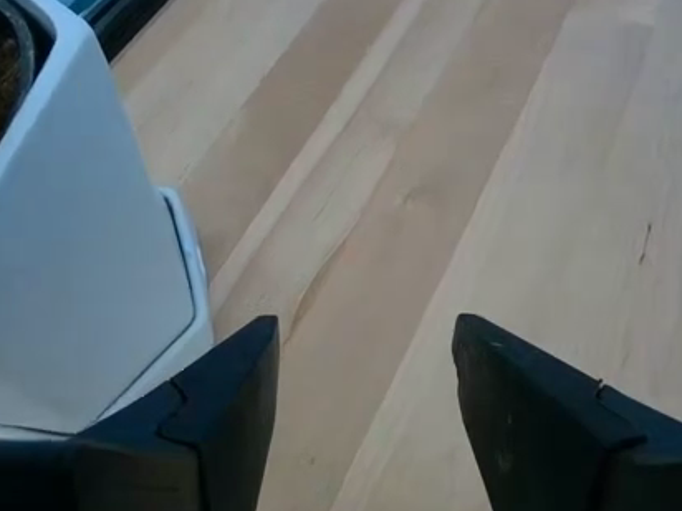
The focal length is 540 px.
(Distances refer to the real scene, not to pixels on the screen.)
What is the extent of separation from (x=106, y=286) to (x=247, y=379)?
102mm

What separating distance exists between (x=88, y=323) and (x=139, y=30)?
0.25 metres

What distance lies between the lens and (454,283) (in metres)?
0.24

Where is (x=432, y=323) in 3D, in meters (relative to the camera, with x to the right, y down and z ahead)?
(0.039, 0.029, 0.230)

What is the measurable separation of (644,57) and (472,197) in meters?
0.13

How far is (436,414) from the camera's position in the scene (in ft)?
0.69

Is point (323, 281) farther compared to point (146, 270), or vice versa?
point (323, 281)

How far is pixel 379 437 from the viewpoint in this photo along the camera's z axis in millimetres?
209

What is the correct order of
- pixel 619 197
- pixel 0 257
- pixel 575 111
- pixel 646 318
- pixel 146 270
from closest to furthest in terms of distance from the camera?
pixel 0 257 < pixel 146 270 < pixel 646 318 < pixel 619 197 < pixel 575 111

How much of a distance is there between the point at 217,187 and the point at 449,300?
129mm

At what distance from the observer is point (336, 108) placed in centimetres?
29.2

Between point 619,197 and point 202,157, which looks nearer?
point 619,197

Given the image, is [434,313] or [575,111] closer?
[434,313]

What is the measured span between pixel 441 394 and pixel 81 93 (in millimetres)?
166

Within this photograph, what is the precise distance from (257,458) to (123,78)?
0.971 ft

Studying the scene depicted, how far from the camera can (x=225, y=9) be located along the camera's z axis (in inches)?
13.40

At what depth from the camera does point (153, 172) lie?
0.924 ft

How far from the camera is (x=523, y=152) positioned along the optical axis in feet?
0.88

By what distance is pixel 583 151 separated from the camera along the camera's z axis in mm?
265

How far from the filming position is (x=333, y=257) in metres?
0.25

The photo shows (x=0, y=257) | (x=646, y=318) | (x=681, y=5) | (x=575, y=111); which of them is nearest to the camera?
(x=0, y=257)

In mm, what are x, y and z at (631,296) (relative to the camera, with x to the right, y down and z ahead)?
(122, 17, 229)

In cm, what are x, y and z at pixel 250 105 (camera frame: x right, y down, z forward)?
(-5.1, -8.5, 29.9)
